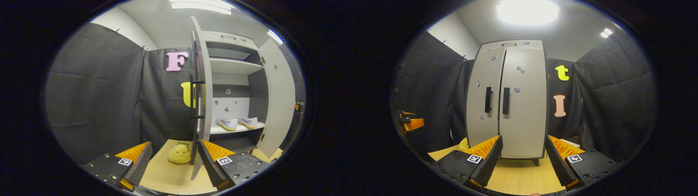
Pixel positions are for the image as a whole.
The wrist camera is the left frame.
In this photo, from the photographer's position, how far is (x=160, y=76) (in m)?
0.824

